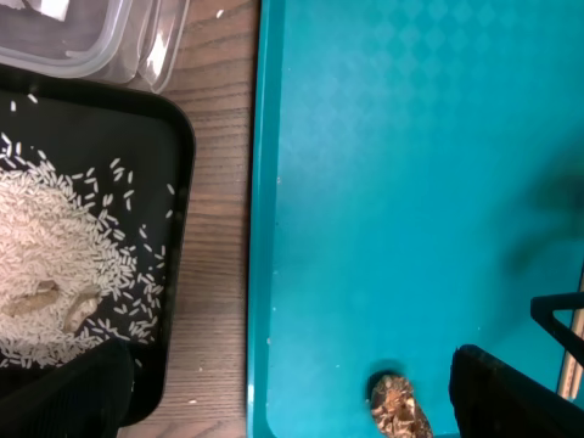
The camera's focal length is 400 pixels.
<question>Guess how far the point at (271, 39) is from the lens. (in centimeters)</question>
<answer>23.7cm.</answer>
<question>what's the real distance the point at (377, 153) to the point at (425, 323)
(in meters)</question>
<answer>0.132m.</answer>
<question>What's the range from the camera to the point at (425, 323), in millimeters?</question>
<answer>296mm.</answer>
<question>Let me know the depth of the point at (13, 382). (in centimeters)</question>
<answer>24.1cm.</answer>
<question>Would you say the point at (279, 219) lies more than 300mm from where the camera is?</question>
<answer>No.</answer>
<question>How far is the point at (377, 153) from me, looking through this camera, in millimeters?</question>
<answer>266mm.</answer>
